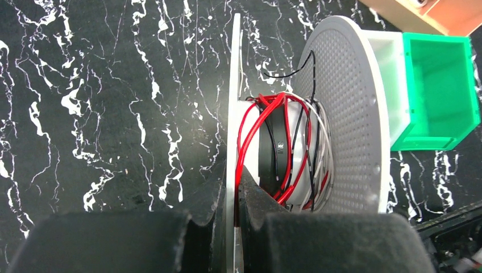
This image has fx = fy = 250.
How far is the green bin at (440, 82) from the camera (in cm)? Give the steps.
Real size ≈ 18.2 cm
Opposite edges: (434, 149), (443, 36)
Size in pixels = √((443 − 434)² + (149 − 36)²) = 113 px
Depth = focal length × real size / size in pixels = 250 × 18.2 / 113 = 40.3 cm
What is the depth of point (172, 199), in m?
0.38
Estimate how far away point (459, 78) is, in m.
0.40
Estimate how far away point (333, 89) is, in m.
0.15
